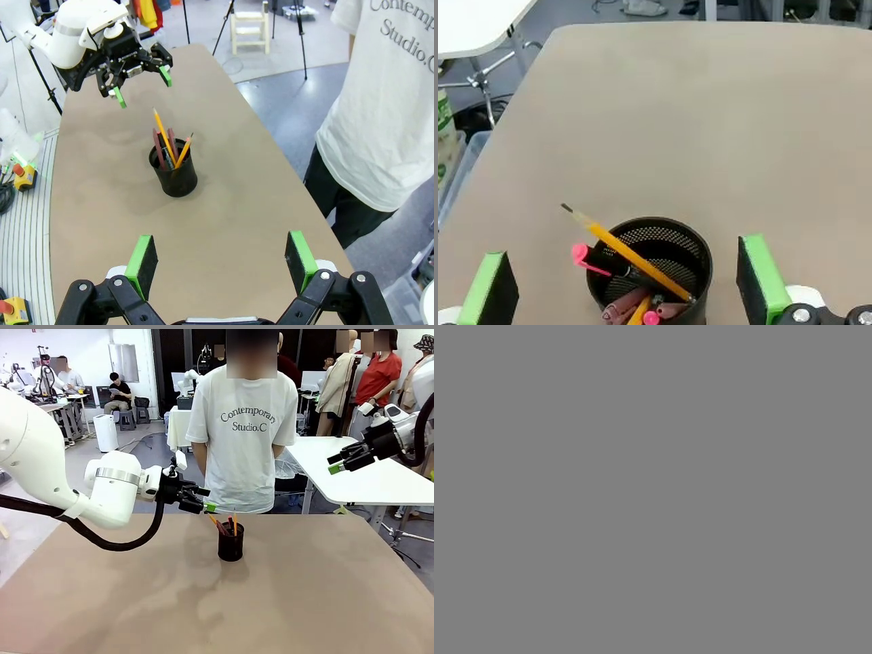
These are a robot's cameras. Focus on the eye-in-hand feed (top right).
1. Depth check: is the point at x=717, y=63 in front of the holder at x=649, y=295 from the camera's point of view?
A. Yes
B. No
B
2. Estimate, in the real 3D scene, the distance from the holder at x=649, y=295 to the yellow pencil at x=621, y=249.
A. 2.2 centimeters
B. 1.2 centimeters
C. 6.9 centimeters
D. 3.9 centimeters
D
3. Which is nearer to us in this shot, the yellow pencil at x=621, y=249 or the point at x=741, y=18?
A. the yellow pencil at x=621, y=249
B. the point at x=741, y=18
A
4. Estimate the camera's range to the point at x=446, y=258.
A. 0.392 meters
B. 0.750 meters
A
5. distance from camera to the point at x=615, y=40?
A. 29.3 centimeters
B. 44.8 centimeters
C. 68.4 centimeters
C
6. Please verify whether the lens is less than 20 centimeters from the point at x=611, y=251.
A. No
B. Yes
A
